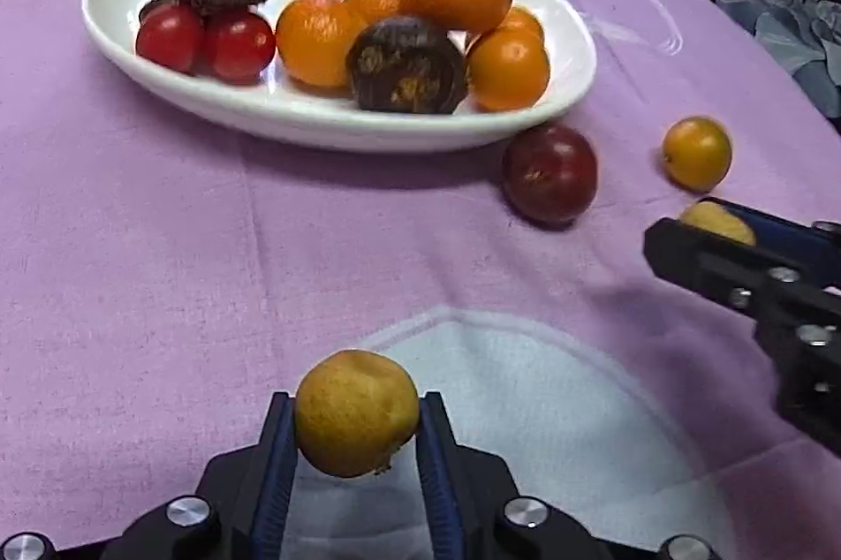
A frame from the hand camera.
Making a collage where they overlap and the real depth order is kept, which of the yellow-green fruit located at 354,406 or the dark red fruit located at 550,163 goes behind? Answer: the dark red fruit
If the photo were rotated 90 degrees clockwise, would the yellow-green fruit located at 354,406 appear above or below the dark red fruit located at 550,163? Answer: above
Looking at this photo, which side of the dark red fruit located at 550,163 holds the yellow-green fruit located at 354,406, left or right? Answer: left
If the camera pans steadily, which direction, right or left, makes the white plate located at 281,111 drop out of view soonest? Answer: right
